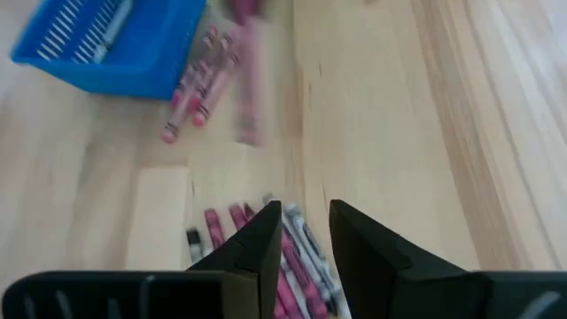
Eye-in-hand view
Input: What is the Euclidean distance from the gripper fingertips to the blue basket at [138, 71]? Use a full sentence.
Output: From the fingertips, the distance to the blue basket at [138, 71] comes to 16.6 cm.
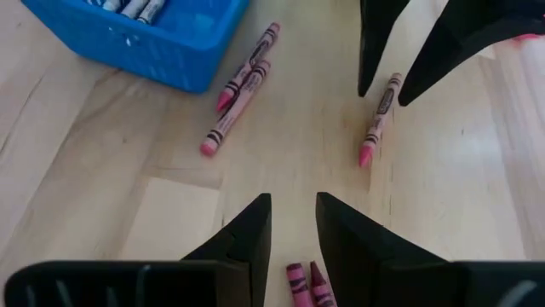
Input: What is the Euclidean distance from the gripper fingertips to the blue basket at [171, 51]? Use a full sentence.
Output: From the fingertips, the distance to the blue basket at [171, 51] comes to 10.2 cm.
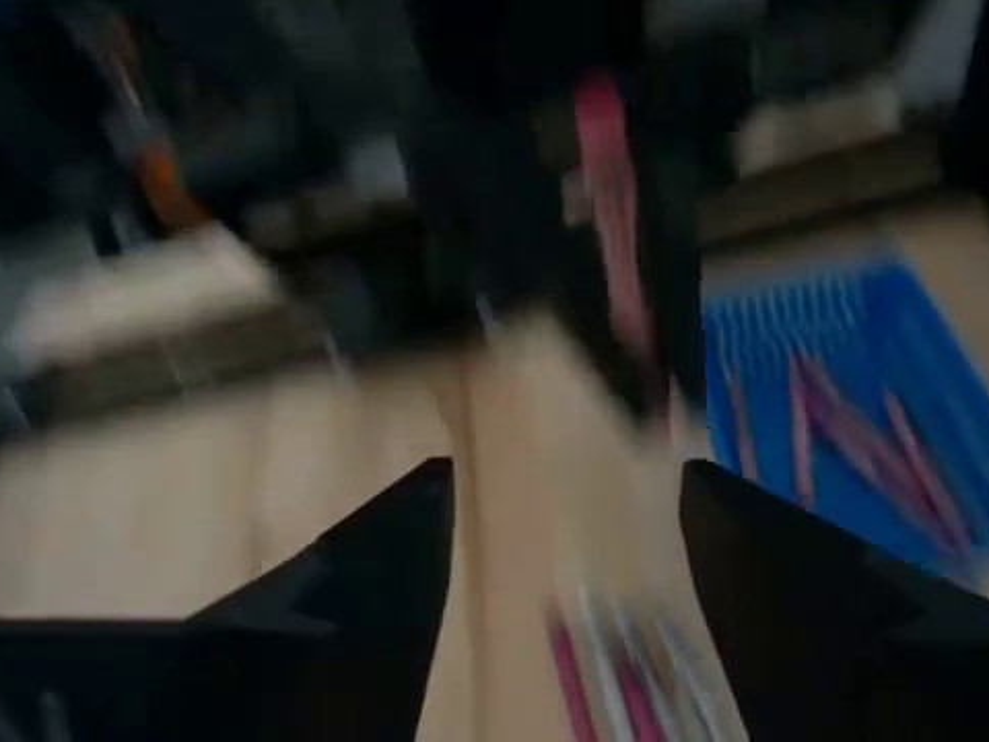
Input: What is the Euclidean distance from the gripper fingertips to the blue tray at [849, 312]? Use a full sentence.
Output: From the fingertips, the distance to the blue tray at [849, 312] comes to 29.6 cm.
